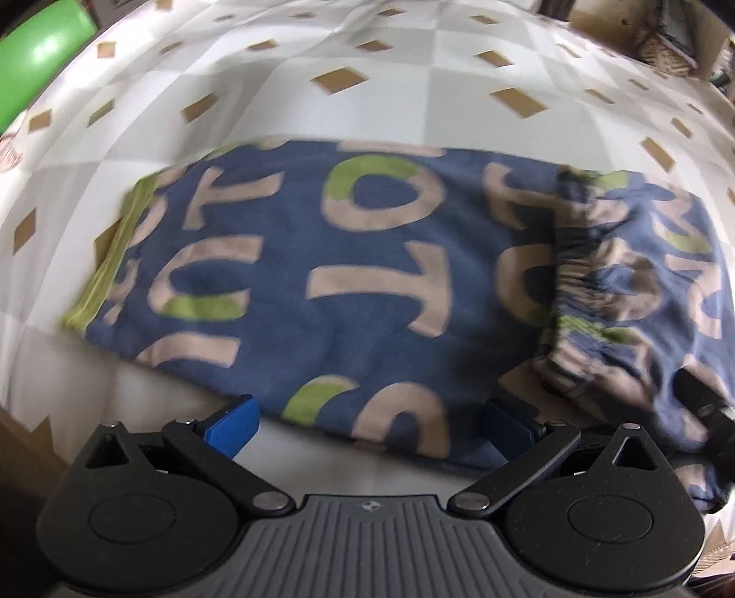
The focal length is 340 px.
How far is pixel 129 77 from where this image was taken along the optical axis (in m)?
0.320

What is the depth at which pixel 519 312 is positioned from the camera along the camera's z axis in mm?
168

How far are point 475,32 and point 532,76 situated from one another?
144 millimetres

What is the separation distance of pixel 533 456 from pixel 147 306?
20.2cm

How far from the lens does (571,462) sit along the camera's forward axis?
78 mm

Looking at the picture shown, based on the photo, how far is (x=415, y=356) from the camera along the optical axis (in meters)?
0.160

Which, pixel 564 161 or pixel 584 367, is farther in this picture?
pixel 564 161

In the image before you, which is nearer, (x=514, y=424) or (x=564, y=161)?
(x=514, y=424)

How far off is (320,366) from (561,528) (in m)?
0.128

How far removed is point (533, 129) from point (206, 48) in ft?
1.569

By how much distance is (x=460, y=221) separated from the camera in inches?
7.51

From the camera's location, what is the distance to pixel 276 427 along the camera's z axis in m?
0.152

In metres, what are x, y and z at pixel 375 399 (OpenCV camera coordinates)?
(0.003, 0.037, 0.152)

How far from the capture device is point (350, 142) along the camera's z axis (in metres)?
0.219

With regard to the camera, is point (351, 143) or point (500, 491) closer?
point (500, 491)

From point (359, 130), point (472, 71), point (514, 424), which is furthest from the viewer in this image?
point (472, 71)

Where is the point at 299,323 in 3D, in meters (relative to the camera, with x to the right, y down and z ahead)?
(-0.035, 0.002, 0.167)

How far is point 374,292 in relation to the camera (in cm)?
17.4

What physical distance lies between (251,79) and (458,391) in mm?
369

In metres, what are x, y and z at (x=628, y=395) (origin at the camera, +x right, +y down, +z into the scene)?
(0.119, 0.036, 0.122)

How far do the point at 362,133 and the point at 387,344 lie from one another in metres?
0.164

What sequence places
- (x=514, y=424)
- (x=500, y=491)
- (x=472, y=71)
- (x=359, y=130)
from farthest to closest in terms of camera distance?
(x=472, y=71)
(x=359, y=130)
(x=514, y=424)
(x=500, y=491)

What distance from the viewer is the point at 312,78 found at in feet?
0.876
